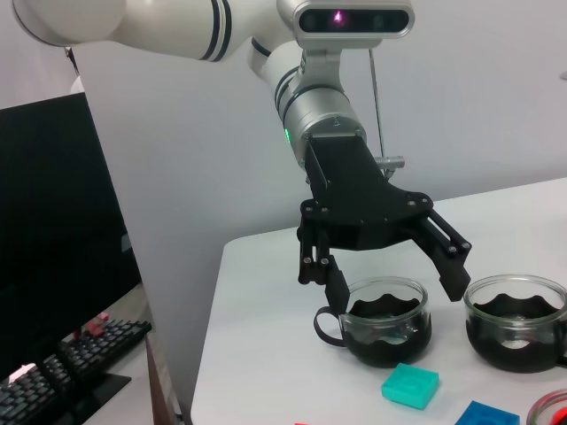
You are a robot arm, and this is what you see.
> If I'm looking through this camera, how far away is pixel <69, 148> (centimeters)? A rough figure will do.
80 centimetres
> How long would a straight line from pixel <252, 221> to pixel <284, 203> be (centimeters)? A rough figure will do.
6 centimetres
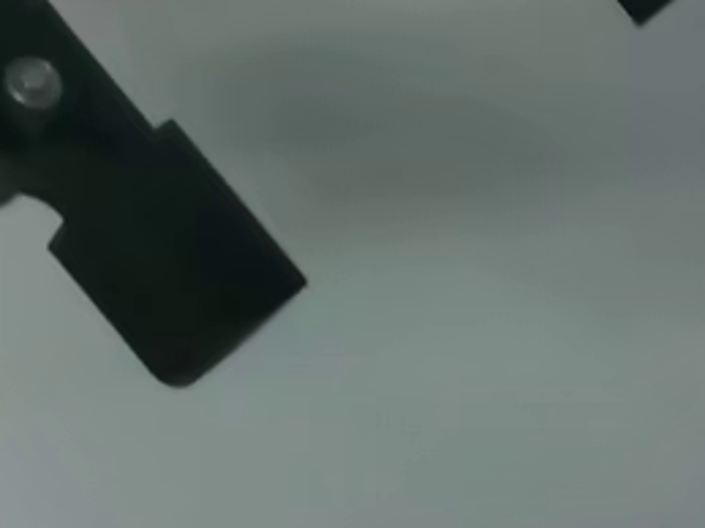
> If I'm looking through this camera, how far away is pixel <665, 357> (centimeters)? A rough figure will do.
24 centimetres
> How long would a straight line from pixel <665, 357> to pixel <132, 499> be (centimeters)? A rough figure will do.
8 centimetres
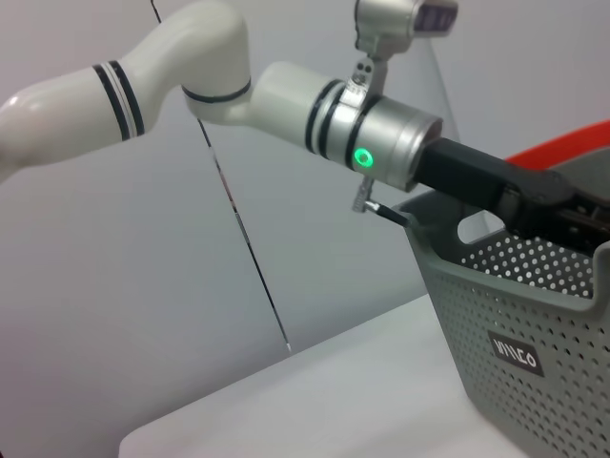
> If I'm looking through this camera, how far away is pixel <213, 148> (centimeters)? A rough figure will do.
81 centimetres
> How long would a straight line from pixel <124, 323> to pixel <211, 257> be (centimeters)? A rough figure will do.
15 centimetres
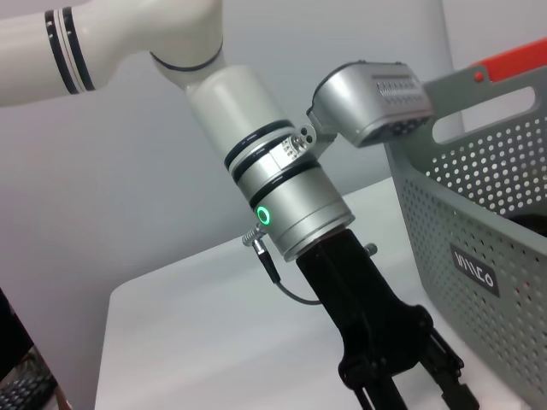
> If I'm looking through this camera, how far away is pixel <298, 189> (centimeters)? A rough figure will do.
35 centimetres
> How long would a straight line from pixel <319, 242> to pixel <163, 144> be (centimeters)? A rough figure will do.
45 centimetres
